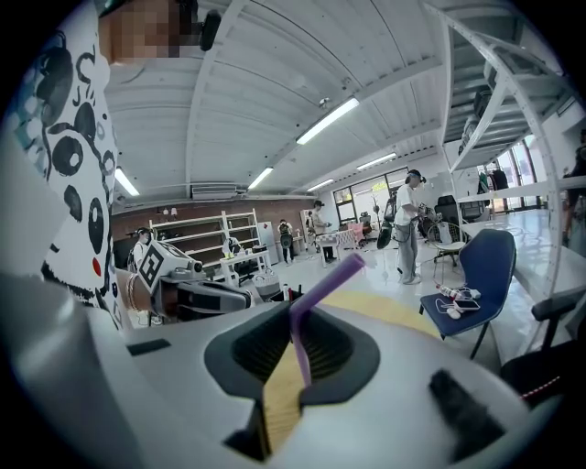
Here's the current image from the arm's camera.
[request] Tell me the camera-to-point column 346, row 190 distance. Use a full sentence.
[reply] In this image, the depth of point column 346, row 190 is roughly 16.2 feet.
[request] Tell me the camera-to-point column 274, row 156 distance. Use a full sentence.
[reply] In this image, the depth of point column 274, row 156 is roughly 10.6 feet.
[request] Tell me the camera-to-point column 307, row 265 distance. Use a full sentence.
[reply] In this image, the depth of point column 307, row 265 is roughly 13.3 feet.
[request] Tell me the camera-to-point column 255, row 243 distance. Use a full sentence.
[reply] In this image, the depth of point column 255, row 243 is roughly 15.7 feet.
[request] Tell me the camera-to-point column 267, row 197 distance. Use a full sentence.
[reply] In this image, the depth of point column 267, row 197 is roughly 16.3 feet.
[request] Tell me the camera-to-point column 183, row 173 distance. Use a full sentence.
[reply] In this image, the depth of point column 183, row 173 is roughly 9.0 feet.
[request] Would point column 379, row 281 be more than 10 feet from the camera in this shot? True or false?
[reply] false
